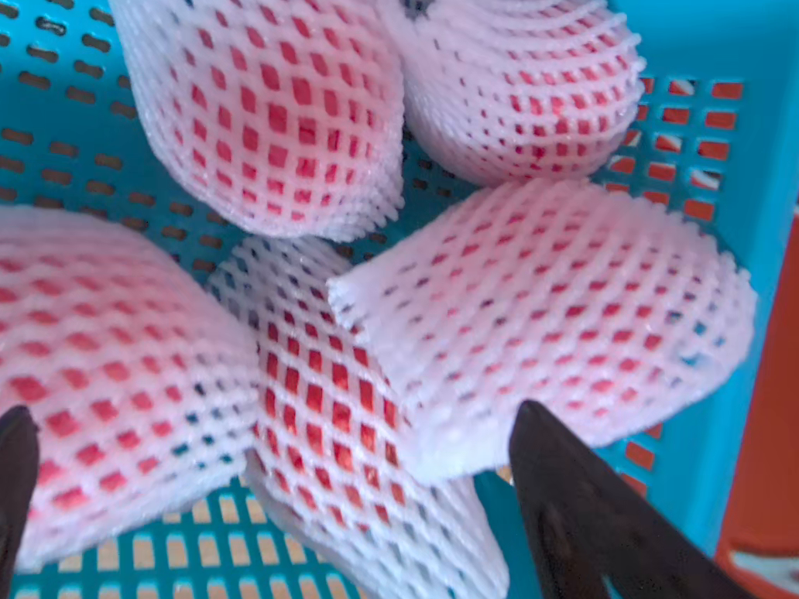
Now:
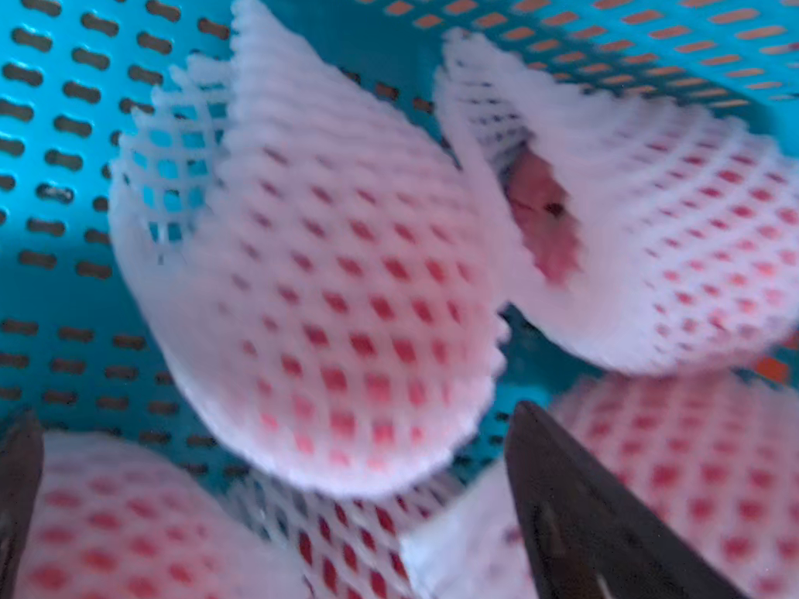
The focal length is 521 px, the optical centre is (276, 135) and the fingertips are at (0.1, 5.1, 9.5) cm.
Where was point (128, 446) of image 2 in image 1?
[109, 225]
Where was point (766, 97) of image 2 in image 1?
out of view
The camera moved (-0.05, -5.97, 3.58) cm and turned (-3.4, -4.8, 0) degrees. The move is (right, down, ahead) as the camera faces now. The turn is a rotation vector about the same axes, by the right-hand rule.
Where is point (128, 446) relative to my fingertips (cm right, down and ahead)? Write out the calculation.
Same point in image 1: (109, 225)
Lens distortion: small
Without the rotation = (109, 225) rotated by (3.4, 4.8, 0) degrees = (157, 192)
Shift in y = 192 - 446 = -254 px
Pixels from centre = 192 - 135 = 57 px
Depth = (focal length * move down - pixels from centre * move ahead) / shift = (521 * (-5.97) - 57 * 3.58) / (-254) = (-3110.37 - 204.06) / (-254) = -3314.43 / (-254) = 13.0 cm
Right of the camera ~ -3.7 cm
Down from the camera ~ 7.2 cm
From the fingertips = (right, down, depth) - fingertips = (-3.7, 7.2, 13.0) - (0.1, 5.1, 9.5) = (-3.8, 2.1, 3.5) cm
Between the fingers? no
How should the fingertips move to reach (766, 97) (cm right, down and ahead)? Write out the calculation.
Same point in image 1: out of view, so can't triangulate
Depth by eye ~ 15.1 cm
Right of the camera = (x - centre x) * depth / focal length = (766 - 276) * 15.1 / 521 = 14.2 cm
Down from the camera = (y - centre y) * depth / focal length = (97 - 135) * 15.1 / 521 = -1.1 cm
From the fingertips = (right, down, depth) - fingertips = (14.2, -1.1, 15.1) - (0.1, 5.1, 9.5) = (14.1, -6.2, 5.6) cm
Between the fingers? no
